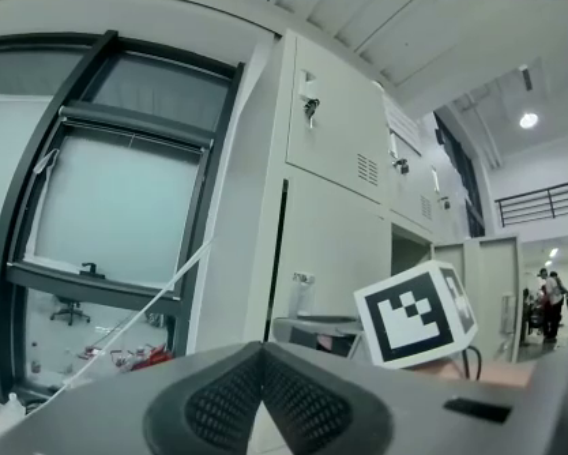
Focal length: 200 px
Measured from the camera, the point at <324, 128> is 0.41 m away.
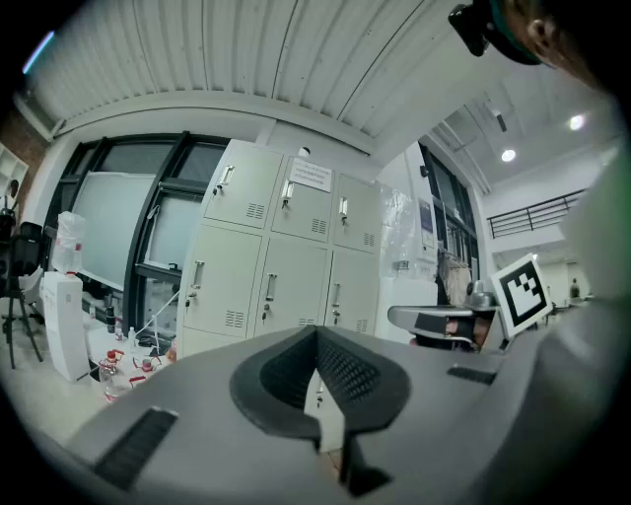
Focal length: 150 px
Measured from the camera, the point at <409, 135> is 1.09 m away.
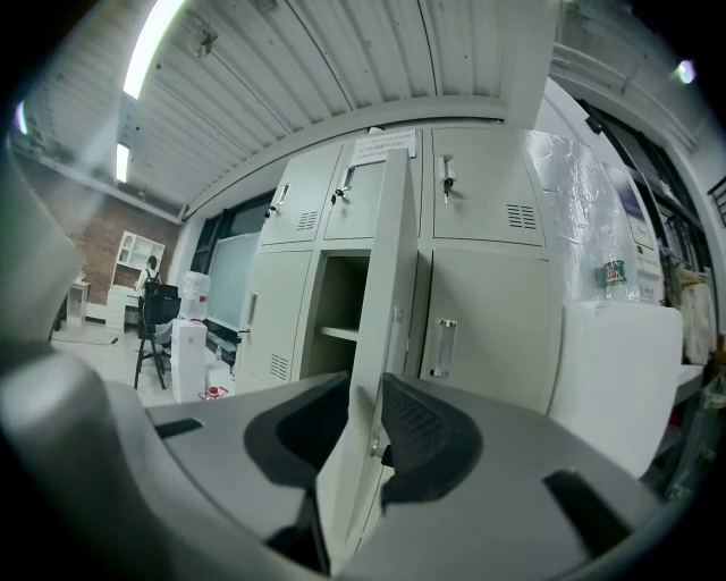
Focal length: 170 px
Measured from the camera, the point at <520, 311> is 0.27 m away.
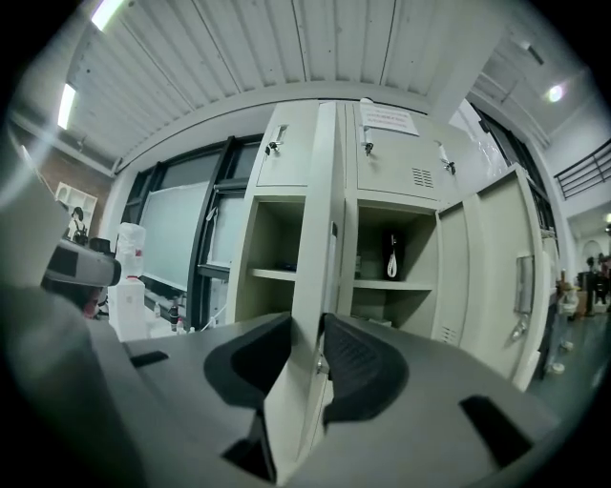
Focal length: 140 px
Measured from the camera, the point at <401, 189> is 0.35 m away.
